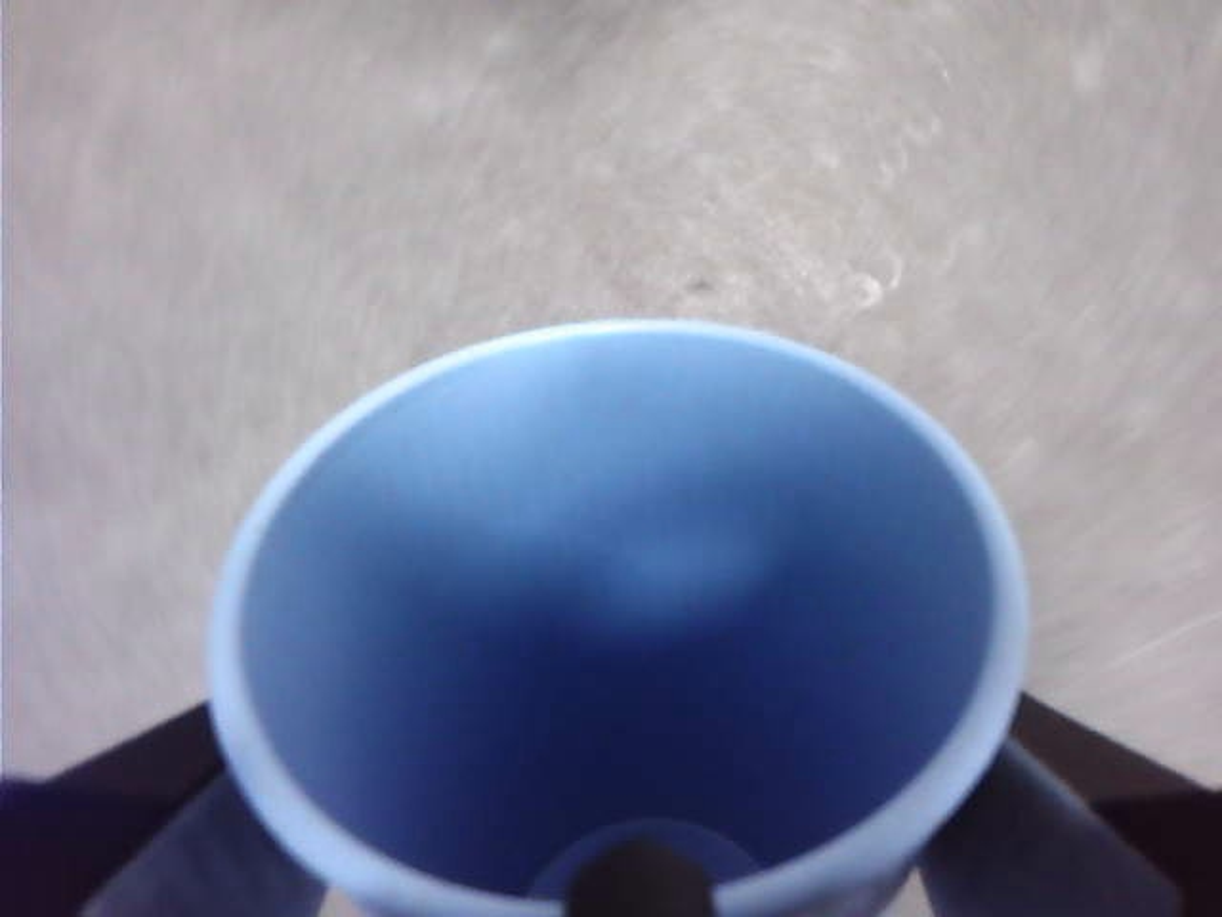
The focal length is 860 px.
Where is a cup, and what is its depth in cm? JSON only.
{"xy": [600, 583], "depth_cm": 12.3}
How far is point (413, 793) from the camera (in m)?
0.108
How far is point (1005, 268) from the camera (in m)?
0.281
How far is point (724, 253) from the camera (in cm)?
24.7
